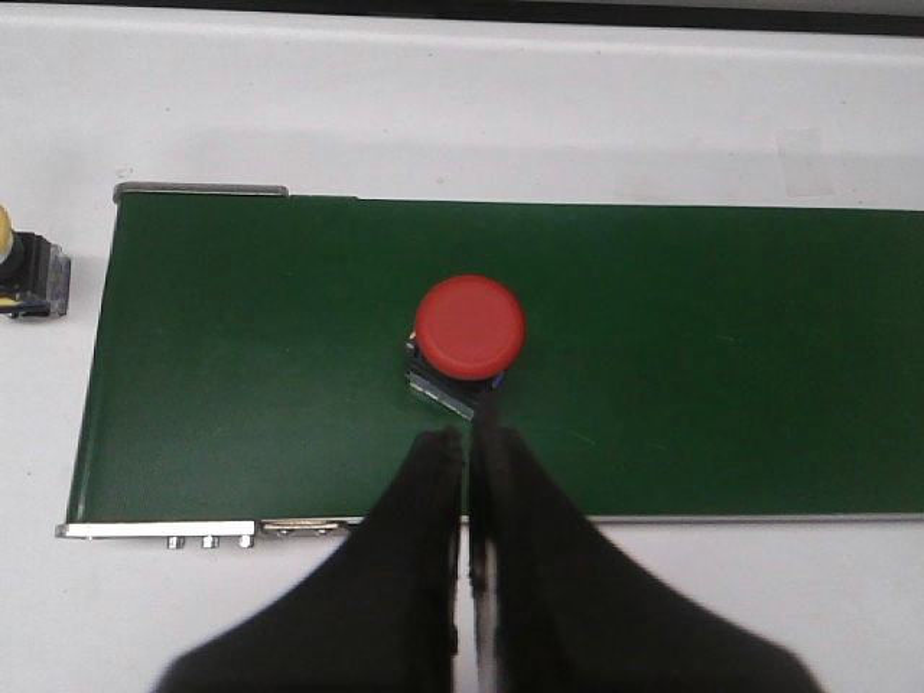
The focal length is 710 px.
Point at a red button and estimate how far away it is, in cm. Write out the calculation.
Position in the image: (469, 328)
Opposite edges: (416, 327), (524, 327)
Span in the image = 524 - 416 = 108 px
True span ≈ 4.1 cm
Depth = focal length × true span / span in the image = 710 × 4.1 / 108 = 27.0 cm
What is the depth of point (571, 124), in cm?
44.2
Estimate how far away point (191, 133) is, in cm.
41.9
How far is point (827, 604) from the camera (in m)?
0.36
